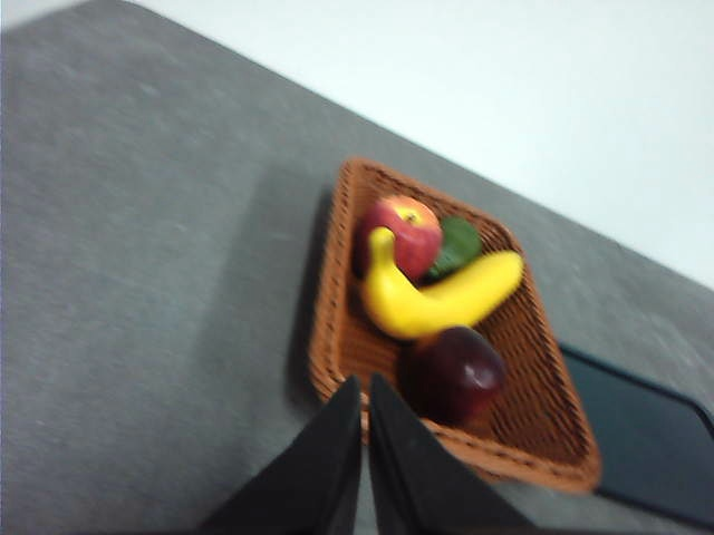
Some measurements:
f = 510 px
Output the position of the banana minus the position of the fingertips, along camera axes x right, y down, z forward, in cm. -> (5.3, -0.5, 25.3)
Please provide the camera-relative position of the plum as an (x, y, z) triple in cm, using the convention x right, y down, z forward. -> (5.4, 6.6, 31.7)
